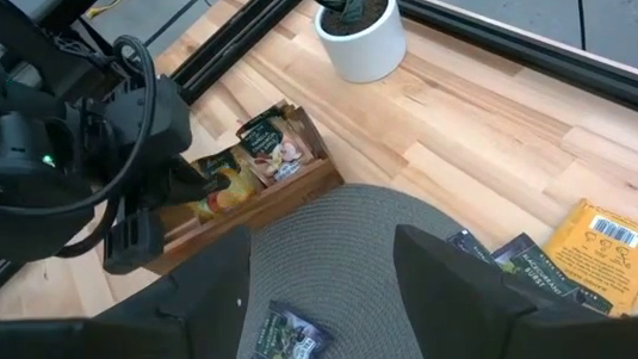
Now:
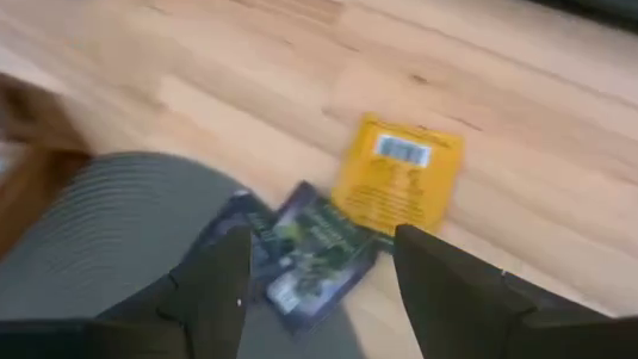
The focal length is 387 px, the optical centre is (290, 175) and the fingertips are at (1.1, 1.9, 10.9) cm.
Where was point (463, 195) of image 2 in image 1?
out of view
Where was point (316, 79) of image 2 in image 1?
[540, 169]
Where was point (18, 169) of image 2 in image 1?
[305, 175]
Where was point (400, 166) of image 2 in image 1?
[610, 242]
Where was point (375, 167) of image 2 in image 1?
[587, 238]
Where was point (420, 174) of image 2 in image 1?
[628, 252]
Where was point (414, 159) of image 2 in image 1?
[624, 239]
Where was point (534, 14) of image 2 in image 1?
out of view
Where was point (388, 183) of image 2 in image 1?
[598, 251]
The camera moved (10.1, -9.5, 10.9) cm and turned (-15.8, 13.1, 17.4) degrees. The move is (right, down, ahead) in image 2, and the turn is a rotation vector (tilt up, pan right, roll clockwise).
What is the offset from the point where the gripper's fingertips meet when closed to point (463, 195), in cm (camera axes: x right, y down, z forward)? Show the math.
Same point in image 1: out of view, so can't triangulate
Depth by eye ≈ 22.0 cm
Right of the camera = (x - centre x) · depth / focal length = (463 - 290) · 22.0 / 387 = 9.8 cm
Down from the camera = (y - centre y) · depth / focal length = (195 - 175) · 22.0 / 387 = 1.1 cm
Offset = (right, down, depth) - fingertips = (9.8, 1.1, 22.0) - (1.1, 1.9, 10.9) = (8.7, -0.8, 11.1) cm
If I closed now, would that point be between the fingertips? no
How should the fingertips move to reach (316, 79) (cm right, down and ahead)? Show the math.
Same point in image 1: (540, 169)
Lens distortion: small
Without the rotation = (540, 169) rotated by (15.8, -13.1, -17.4) degrees = (414, 7)
Parallax in x = 414 - 316 = 98 px
Pixels from centre = 414 - 290 = 124 px
Depth = (focal length · move right - pixels from centre · move ahead) / parallax = (387 · 10.1 - 124 · 10.9) / 98 = (3908.7 - 1351.6) / 98 = 2557.1 / 98 = 26.1 cm
Right of the camera = (x - centre x) · depth / focal length = (316 - 290) · 26.1 / 387 = 1.8 cm
Down from the camera = (y - centre y) · depth / focal length = (79 - 175) · 26.1 / 387 = -6.5 cm
Offset = (right, down, depth) - fingertips = (1.8, -6.5, 26.1) - (1.1, 1.9, 10.9) = (0.7, -8.4, 15.2) cm
If I closed now, would that point be between the fingertips? no
